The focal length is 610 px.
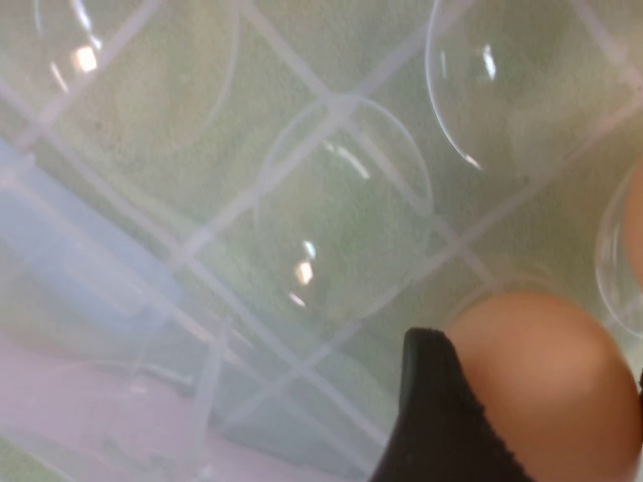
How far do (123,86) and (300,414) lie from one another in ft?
0.302

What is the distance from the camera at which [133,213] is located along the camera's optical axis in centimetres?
13.8

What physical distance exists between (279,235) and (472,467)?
0.269ft

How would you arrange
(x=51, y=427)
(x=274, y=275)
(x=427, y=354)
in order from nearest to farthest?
(x=427, y=354) → (x=274, y=275) → (x=51, y=427)

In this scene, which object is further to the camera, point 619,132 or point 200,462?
point 200,462

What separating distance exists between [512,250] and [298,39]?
0.066 meters

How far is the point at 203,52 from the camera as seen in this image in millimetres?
125

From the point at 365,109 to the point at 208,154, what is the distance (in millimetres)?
35

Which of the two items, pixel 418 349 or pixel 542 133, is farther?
pixel 542 133

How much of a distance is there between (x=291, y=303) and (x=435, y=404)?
0.068 metres

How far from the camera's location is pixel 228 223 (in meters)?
0.139

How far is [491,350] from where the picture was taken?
0.386 ft

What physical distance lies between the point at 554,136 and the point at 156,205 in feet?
0.286

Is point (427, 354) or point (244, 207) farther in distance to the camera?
point (244, 207)

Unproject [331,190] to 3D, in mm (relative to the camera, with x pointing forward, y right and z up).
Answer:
(135, 2, 13)

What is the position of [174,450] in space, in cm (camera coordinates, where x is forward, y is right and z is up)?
(16.7, -4.0, -5.5)

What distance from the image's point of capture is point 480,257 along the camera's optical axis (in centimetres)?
14.0

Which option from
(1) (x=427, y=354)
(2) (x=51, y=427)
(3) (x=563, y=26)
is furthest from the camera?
(2) (x=51, y=427)

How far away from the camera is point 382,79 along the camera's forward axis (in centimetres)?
12.6

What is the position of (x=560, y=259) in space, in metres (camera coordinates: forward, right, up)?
(0.140, 0.054, -0.003)

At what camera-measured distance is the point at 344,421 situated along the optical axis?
16.3cm

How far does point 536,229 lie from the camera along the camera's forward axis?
137 mm

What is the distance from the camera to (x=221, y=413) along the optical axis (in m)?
0.163
